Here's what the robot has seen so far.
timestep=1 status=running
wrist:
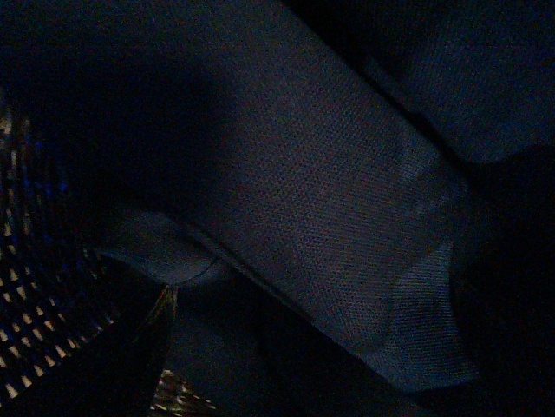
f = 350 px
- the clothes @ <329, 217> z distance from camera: 74 mm
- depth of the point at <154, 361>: 88 mm
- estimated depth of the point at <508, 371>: 78 mm
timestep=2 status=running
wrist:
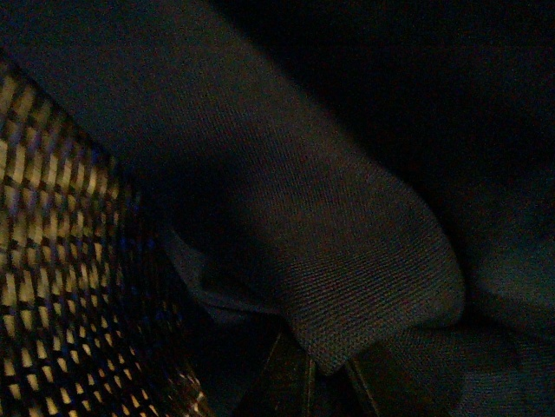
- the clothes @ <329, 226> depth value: 78 mm
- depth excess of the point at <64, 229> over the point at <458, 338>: 99 mm
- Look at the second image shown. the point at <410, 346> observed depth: 85 mm
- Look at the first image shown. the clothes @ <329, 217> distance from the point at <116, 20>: 60 mm
